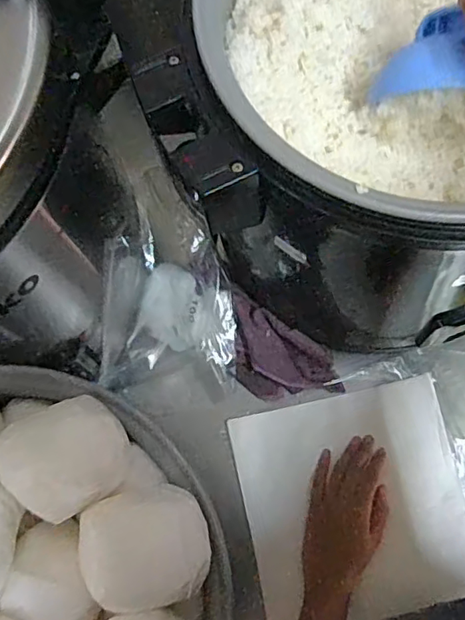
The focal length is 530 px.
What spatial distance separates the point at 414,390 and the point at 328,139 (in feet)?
1.023

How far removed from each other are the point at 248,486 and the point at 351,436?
0.131 m

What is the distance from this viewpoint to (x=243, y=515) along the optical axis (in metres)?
0.574

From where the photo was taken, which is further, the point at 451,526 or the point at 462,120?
the point at 451,526

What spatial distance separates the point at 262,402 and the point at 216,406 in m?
0.053

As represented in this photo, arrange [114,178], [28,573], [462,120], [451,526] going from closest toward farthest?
[28,573] → [462,120] → [114,178] → [451,526]

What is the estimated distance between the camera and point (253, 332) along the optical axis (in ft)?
1.979

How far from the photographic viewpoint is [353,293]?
23.42 inches

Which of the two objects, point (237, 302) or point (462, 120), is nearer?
point (462, 120)

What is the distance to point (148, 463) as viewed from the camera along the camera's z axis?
0.393 meters

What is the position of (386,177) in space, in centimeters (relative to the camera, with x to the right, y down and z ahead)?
(12.9, -10.7, 43.6)

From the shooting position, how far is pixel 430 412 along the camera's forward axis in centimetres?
58.4

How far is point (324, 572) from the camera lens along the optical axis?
51.7cm

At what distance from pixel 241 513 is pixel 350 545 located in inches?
4.89

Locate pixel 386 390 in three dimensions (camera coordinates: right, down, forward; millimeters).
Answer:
(181, 95, 592)

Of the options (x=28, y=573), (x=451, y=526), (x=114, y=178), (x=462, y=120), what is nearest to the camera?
(x=28, y=573)

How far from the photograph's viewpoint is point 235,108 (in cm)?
36.8

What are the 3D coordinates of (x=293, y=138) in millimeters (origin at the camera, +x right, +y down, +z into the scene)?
(49, -129, 414)

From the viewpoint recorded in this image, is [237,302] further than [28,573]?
Yes

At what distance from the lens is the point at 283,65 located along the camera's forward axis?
0.417m

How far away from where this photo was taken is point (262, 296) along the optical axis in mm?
596

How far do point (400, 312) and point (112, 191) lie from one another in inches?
13.24

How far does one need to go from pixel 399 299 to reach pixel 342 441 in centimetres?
17.6
